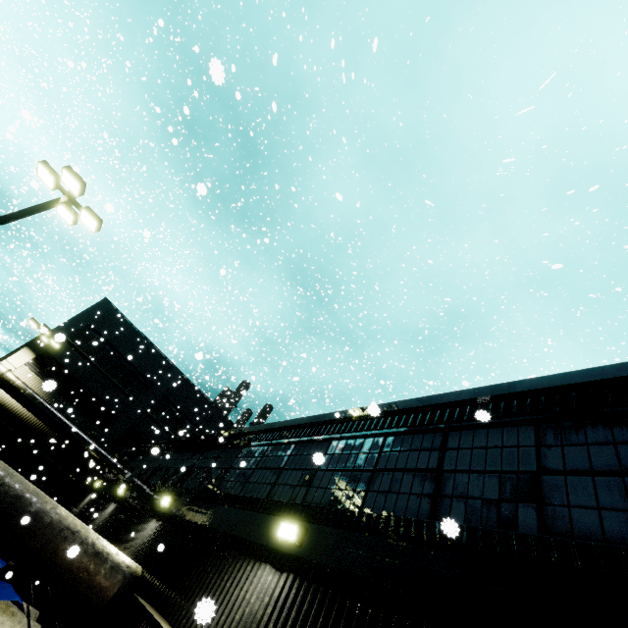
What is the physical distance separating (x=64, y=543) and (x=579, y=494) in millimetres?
9039

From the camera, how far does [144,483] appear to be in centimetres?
1256

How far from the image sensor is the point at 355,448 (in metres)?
6.02

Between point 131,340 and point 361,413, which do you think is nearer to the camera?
point 361,413

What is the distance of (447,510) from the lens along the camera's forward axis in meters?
3.94

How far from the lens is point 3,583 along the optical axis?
8.23 meters

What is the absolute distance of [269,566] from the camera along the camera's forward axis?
16.2 ft

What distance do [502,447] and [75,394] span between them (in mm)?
27471

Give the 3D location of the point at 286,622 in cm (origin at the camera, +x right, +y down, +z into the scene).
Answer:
(-36, 395, 402)

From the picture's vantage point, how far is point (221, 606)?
4930mm

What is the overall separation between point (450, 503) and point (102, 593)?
24.9 ft

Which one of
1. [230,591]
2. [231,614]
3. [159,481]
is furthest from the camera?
[159,481]

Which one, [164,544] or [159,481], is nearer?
[164,544]

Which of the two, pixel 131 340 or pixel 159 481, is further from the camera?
pixel 131 340

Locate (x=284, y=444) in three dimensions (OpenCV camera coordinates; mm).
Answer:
(-760, 3303, 7977)

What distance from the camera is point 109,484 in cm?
1644

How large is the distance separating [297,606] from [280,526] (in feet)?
4.77

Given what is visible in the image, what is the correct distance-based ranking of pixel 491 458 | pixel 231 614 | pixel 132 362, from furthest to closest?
pixel 132 362
pixel 231 614
pixel 491 458

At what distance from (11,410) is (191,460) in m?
17.6

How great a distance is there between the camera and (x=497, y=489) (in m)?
3.76

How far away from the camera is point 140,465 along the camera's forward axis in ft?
51.8

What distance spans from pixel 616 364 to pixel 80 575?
33.0ft

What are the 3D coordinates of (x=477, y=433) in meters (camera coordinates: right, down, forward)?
(2.36, 1.72, 4.53)
